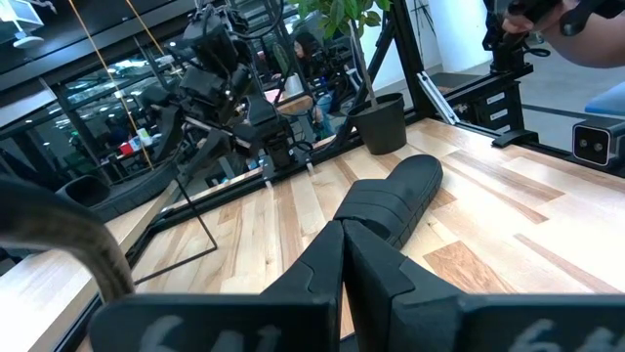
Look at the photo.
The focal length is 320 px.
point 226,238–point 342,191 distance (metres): 0.24
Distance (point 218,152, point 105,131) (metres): 4.42
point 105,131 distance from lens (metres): 4.04
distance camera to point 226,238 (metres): 0.60
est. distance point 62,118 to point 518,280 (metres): 5.04
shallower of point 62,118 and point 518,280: point 518,280
